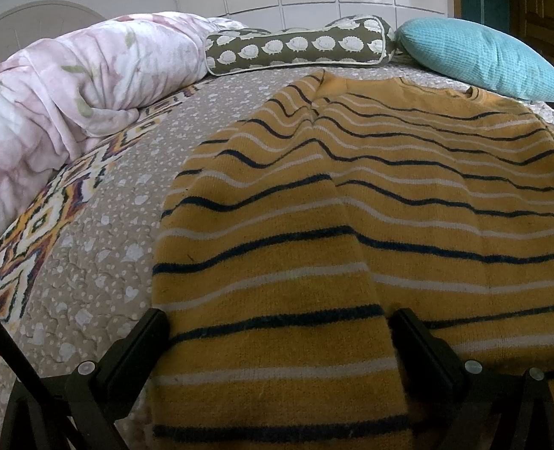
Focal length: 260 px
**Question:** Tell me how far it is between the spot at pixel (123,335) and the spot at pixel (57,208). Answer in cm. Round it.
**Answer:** 23 centimeters.

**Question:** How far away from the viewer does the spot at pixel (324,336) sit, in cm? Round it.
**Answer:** 8 centimeters.

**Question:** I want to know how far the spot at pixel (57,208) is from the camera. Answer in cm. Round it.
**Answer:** 23 centimeters.

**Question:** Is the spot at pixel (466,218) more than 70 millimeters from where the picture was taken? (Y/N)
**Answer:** Y.

